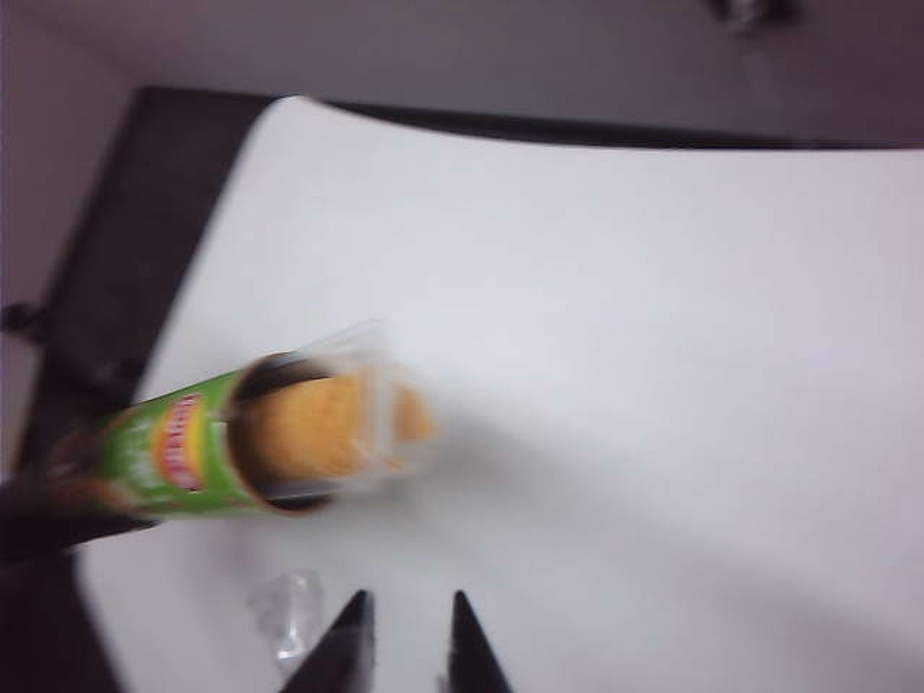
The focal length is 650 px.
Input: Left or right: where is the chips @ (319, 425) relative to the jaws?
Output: Should be left.
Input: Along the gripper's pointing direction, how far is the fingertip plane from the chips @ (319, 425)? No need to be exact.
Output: Approximately 0.13 m.
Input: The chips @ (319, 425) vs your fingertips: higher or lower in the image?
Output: The chips @ (319, 425) is higher in the image.
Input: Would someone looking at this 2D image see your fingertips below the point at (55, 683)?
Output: No.
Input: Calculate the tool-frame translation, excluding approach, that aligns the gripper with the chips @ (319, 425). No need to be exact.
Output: Shift 0.05 m to the left and 0.07 m down.
